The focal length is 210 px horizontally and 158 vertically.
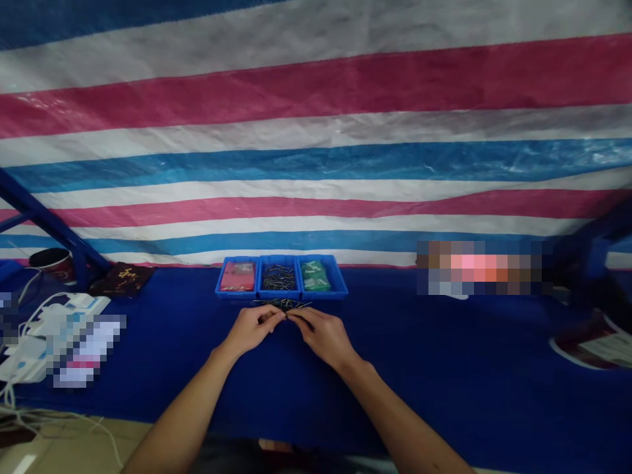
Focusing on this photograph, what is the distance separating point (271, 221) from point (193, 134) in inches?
11.34

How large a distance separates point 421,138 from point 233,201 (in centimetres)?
35.4

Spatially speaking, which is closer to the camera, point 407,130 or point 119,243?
point 407,130

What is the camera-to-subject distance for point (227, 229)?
0.493 metres

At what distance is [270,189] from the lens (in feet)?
1.422

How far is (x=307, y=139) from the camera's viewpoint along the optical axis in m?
0.350

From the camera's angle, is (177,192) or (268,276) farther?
(268,276)

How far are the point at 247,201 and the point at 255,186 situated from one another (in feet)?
0.174

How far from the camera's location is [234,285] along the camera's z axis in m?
0.455

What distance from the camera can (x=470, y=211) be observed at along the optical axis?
56.1cm

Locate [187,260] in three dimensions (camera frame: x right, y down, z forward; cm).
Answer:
(-35.7, 9.0, 51.0)

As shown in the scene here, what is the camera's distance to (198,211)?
17.07 inches

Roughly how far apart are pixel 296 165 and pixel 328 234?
253 mm

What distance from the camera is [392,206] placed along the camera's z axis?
0.494 meters

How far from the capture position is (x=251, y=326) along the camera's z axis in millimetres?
364

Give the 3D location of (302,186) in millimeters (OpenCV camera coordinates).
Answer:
(-29, -135, 431)

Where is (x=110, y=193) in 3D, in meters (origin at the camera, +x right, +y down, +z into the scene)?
(-0.439, -0.127, 0.338)

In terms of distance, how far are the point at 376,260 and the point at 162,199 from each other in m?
0.601

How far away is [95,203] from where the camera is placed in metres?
0.337

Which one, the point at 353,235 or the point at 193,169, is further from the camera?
the point at 353,235

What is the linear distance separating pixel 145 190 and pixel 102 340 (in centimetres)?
44.4
